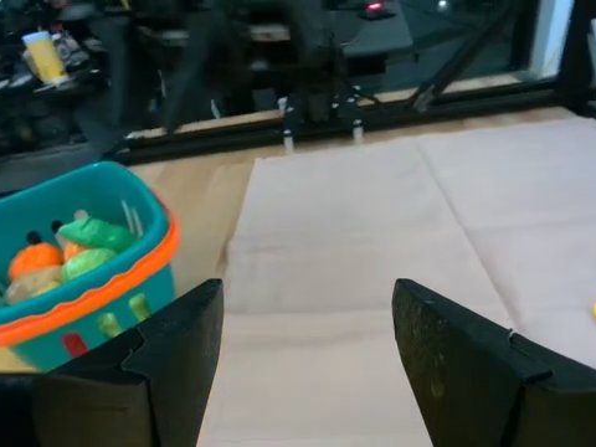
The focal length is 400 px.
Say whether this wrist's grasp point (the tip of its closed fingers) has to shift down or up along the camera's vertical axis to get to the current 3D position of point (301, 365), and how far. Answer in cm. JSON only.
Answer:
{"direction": "down", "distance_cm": 8.2}

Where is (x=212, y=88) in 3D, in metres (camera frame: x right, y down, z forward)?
(-0.058, -0.091, 0.270)

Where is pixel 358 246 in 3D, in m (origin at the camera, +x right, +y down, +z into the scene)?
(0.058, 0.023, 0.396)

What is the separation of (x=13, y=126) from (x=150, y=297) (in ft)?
11.915

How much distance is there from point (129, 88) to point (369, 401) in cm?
26.5

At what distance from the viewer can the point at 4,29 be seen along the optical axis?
284.3 centimetres

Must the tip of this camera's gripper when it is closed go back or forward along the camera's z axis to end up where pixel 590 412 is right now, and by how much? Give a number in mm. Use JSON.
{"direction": "back", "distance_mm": 62}

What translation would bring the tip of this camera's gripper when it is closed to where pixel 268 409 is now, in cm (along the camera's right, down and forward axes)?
(-2.3, 10.3, 15.4)

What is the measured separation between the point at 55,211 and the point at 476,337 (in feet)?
1.531

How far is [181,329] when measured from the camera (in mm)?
73

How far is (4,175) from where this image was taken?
9.674 ft

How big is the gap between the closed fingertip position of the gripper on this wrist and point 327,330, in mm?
213

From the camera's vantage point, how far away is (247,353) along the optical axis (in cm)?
30.5

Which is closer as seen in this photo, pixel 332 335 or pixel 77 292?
pixel 77 292

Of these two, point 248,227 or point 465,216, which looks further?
point 248,227

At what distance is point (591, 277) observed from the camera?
0.322 meters

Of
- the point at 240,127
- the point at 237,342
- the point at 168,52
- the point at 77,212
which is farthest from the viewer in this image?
the point at 240,127

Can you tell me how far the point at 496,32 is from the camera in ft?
1.801

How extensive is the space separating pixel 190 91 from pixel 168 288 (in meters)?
0.169

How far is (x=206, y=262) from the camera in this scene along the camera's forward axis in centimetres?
40.8

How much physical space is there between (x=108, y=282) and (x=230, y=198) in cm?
25.9

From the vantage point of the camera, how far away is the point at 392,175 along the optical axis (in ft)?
1.649

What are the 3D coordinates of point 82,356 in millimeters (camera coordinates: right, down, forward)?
(-35, 22, 63)

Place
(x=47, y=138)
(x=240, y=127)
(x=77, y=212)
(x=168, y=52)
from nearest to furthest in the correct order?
1. (x=168, y=52)
2. (x=77, y=212)
3. (x=240, y=127)
4. (x=47, y=138)

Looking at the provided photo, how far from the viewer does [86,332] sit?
28.8 centimetres

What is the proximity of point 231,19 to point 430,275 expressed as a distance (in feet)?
0.825

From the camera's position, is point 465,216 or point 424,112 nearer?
point 465,216
